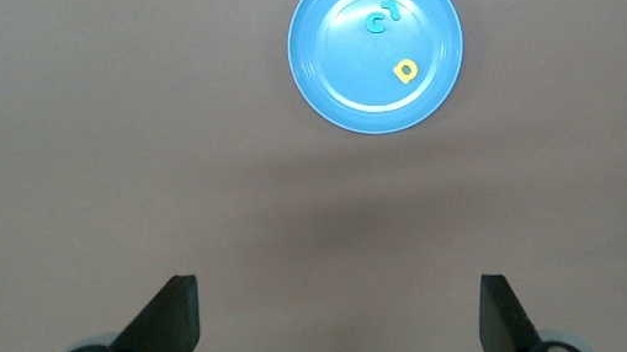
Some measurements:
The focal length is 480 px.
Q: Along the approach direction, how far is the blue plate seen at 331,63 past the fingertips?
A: 40.2 centimeters.
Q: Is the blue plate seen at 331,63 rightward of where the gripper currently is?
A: No.
